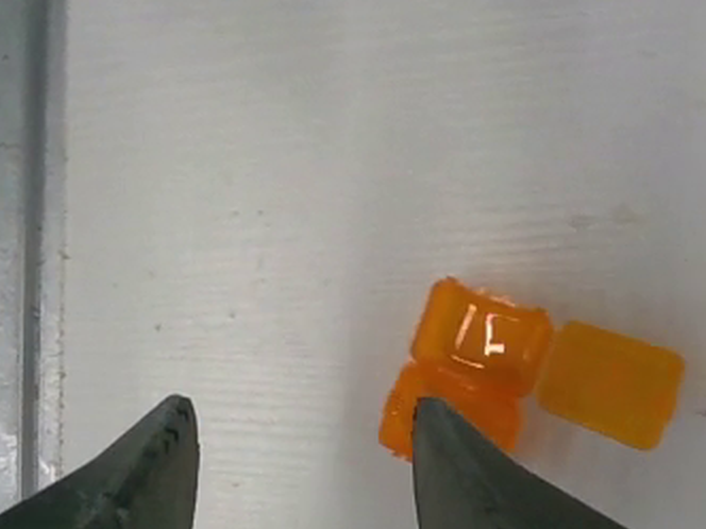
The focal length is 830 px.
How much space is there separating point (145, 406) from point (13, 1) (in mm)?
171

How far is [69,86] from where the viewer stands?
0.32 m

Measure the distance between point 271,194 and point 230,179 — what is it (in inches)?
0.65

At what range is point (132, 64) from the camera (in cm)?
31.1

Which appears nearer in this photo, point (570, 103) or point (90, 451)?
point (570, 103)

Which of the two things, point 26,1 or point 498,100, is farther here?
point 26,1

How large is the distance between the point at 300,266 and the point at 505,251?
70 mm

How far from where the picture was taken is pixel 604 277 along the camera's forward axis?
270 millimetres

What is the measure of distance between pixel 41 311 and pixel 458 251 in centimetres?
16.1

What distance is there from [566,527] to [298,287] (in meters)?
0.21

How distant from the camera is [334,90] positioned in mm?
294

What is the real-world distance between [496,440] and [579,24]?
13.8 centimetres

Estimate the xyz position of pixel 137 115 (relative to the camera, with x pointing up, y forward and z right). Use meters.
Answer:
(0.055, 0.309, -0.081)

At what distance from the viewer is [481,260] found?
0.28m

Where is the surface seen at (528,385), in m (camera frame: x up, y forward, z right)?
(-0.037, 0.251, 0.053)

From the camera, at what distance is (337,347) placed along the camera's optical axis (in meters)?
0.29

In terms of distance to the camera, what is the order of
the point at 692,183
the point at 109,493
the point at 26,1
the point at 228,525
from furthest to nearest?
the point at 26,1, the point at 228,525, the point at 692,183, the point at 109,493

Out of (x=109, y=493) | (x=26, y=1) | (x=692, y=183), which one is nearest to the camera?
(x=109, y=493)

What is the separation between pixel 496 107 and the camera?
28.1 cm

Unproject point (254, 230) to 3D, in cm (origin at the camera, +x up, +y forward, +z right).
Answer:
(1.2, 29.6, -3.6)

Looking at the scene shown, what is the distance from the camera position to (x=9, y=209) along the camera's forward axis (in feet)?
1.06

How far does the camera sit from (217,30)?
0.30 m

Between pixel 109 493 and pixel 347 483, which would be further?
pixel 347 483
